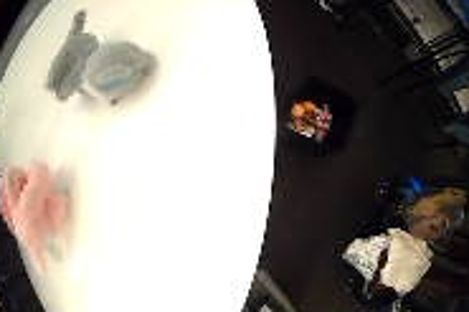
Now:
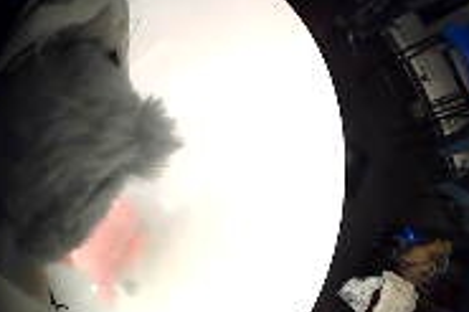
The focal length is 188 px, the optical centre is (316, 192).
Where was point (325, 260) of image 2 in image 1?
[257, 206]
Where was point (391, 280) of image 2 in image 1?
[399, 238]
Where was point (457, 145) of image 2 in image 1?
[458, 80]
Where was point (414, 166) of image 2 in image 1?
[415, 112]
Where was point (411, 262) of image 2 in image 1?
[420, 216]
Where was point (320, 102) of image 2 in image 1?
[232, 13]
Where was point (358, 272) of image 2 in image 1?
[362, 232]
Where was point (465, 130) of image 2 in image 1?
[464, 62]
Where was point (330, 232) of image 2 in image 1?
[258, 166]
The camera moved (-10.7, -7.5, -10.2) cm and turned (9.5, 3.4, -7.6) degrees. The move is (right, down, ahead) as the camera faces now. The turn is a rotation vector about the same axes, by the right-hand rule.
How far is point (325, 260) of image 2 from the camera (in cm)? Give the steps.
In image 1: (257, 206)
Lens distortion: small
Corrected for the turn = (257, 206) rotated by (-9.5, -3.4, 7.6) degrees = (239, 229)
Parallax in x = 239 - 325 = -86 px
Pixels from centre = 239 - 316 = -77 px
Depth = (focal length * move right - pixels from centre * move ahead) / parallax = (188 * (-10.7) - (-77) * (-10.2)) / (-86) = (-2011.6 - 785.4) / (-86) = -2797 / (-86) = 32.5 cm
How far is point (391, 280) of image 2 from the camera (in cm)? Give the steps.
In image 1: (399, 238)
Lens distortion: too large to triangulate
Depth: about 102.1 cm
